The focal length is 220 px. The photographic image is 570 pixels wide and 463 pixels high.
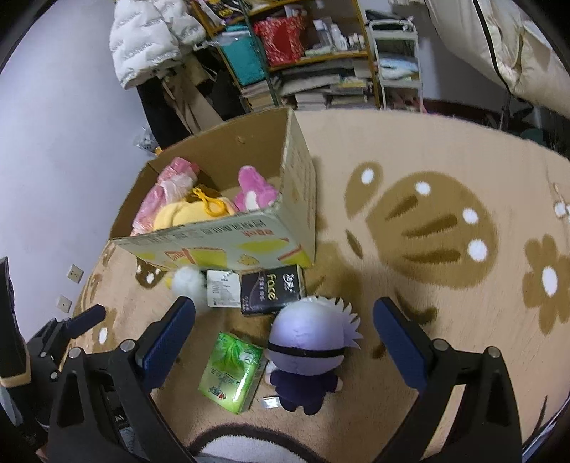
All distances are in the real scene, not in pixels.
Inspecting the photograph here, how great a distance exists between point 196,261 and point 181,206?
2.69 inches

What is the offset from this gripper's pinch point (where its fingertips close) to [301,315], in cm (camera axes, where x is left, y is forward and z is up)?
(-1.3, 3.3, -2.5)

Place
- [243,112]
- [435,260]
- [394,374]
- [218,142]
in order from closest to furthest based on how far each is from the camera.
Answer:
[394,374] → [435,260] → [218,142] → [243,112]

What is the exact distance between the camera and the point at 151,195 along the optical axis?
0.246m

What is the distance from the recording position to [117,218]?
233 mm

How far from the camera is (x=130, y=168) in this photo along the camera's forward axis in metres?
1.022

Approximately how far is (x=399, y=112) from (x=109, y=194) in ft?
4.493

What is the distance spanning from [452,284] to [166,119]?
4.141 feet

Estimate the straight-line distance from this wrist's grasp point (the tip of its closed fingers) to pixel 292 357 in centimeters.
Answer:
5.8

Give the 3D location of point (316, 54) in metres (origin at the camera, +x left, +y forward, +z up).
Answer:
(-0.145, 0.728, 0.815)

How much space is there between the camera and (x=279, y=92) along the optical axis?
92.0 cm

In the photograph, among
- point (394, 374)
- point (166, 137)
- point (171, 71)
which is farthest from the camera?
point (166, 137)

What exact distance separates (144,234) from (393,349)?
0.731 feet

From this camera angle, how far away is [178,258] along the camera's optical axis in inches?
9.40

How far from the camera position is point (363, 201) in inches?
9.81

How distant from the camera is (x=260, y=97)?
93.4cm

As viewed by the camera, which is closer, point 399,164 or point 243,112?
point 399,164

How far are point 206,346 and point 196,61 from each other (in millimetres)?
1253

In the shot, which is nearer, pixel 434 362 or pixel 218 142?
pixel 434 362

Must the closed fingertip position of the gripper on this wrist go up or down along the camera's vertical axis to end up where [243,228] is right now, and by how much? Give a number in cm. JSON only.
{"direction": "up", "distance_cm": 4.2}

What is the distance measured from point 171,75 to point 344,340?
1232mm

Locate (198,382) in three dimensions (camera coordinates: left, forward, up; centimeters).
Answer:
(9.8, 19.6, -16.7)

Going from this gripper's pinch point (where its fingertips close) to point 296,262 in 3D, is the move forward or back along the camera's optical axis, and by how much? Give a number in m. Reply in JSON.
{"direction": "forward", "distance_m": 0.089}

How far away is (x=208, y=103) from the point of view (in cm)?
96.5

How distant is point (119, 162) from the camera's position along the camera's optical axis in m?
0.954

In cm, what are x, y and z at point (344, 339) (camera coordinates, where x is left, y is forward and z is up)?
(-4.7, 15.4, -8.1)

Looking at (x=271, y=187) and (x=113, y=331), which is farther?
(x=113, y=331)
